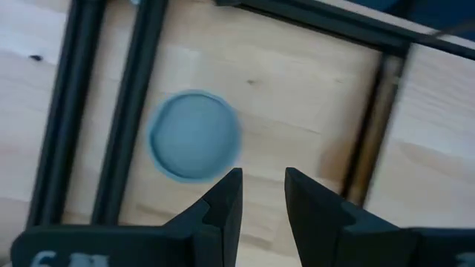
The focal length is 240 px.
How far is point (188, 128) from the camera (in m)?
0.17
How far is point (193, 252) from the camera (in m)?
0.04
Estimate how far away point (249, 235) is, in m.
0.26
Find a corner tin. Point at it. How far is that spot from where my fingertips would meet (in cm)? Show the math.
Where the fingertips would meet: at (261, 177), depth ≈ 11.0 cm
Corner tin: at (194, 135), depth ≈ 17.2 cm
Forward = object depth − fingertip depth = 17.2 − 11.0 = 6.2 cm
Right of the fingertips ≈ -4.2 cm
Down from the fingertips ≈ -1.9 cm
Distance = √(forward² + right² + down²) = √(6.2² + (-4.2)² + (-1.9)²) = 7.7 cm
